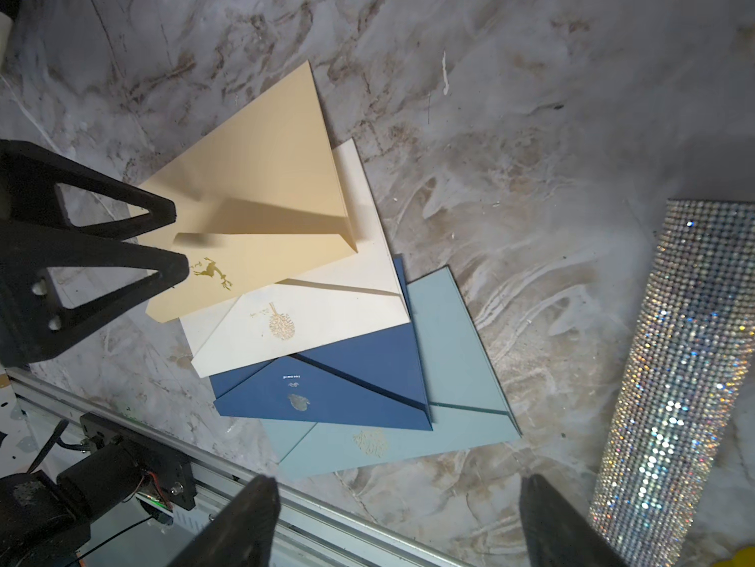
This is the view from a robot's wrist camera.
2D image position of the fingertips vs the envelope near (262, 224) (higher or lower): lower
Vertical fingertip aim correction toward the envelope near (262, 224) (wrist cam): up
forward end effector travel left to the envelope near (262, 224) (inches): 7.0
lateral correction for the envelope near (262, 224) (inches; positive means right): -4.0
